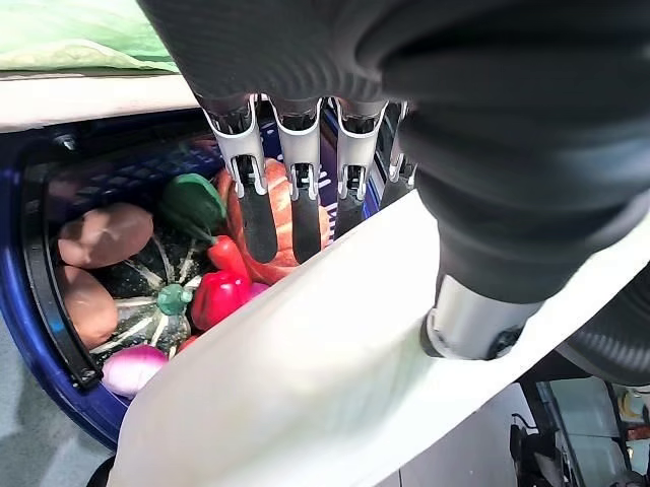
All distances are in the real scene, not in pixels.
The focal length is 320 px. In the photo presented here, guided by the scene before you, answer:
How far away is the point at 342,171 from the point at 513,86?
119 millimetres

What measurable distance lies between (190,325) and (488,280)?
449 mm

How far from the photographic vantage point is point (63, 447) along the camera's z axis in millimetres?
491

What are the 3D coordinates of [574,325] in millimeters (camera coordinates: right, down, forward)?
(82, 21, 108)

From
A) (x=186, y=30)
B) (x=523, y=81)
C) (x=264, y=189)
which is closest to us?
(x=523, y=81)

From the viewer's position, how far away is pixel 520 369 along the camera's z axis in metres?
0.104

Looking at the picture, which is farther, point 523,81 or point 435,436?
point 435,436

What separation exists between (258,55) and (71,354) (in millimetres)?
249

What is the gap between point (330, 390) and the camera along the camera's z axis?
0.303 feet

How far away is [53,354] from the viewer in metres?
0.212

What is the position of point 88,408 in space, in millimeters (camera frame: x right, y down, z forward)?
(-174, 104, 228)

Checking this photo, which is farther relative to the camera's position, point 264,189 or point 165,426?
point 264,189

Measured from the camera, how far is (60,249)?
326 mm

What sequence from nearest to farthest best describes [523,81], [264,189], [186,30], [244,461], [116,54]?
[523,81] < [186,30] < [244,461] < [264,189] < [116,54]

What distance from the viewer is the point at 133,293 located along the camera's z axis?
400 millimetres

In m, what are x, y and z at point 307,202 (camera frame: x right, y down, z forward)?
(-0.012, -0.030, 0.157)

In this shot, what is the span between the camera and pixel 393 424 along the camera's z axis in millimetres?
94

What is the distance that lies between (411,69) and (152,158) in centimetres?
37.4

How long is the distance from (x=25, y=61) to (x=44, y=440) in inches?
22.10

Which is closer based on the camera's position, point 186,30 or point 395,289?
point 186,30

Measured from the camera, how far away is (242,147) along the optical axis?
12.4 cm

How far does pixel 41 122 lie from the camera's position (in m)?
0.149

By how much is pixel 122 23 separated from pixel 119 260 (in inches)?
10.29
